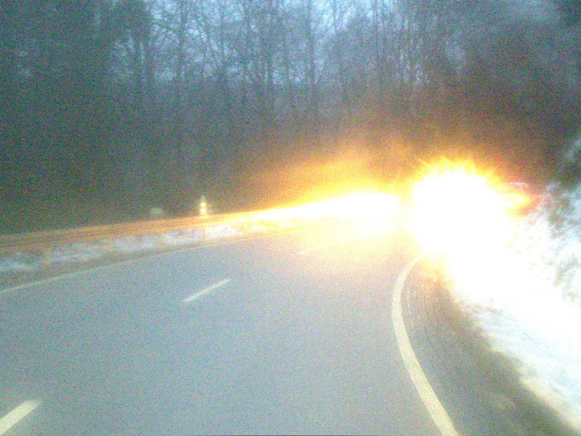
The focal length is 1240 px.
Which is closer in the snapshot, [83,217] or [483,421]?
[483,421]

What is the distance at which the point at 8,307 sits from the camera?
15.7 meters

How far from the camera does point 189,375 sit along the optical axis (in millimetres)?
10409

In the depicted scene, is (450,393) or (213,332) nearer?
(450,393)

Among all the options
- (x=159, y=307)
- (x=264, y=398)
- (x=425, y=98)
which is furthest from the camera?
(x=425, y=98)

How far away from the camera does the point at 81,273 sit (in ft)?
70.4

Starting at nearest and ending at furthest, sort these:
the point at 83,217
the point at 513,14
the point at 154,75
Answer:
the point at 83,217 → the point at 513,14 → the point at 154,75

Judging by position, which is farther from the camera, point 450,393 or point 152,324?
point 152,324

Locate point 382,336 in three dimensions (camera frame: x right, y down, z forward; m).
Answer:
(0.95, 1.22, 12.86)

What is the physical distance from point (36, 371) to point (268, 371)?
76.7 inches

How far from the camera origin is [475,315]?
14077 mm

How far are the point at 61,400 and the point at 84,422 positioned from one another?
0.90 m

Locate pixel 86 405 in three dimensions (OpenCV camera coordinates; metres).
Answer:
(-1.45, 1.33, 8.86)

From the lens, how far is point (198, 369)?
10541 millimetres

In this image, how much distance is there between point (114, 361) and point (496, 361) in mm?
3396

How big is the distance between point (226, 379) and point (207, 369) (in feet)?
2.23

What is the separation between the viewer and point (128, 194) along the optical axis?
1711 inches

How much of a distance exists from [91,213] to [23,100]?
4441 millimetres

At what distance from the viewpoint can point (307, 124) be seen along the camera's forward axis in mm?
61440

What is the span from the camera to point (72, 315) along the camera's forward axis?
1440 cm

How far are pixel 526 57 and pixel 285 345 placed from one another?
66.4 meters

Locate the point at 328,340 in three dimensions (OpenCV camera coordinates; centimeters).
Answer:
(40, 127, 1294)

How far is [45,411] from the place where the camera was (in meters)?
8.55
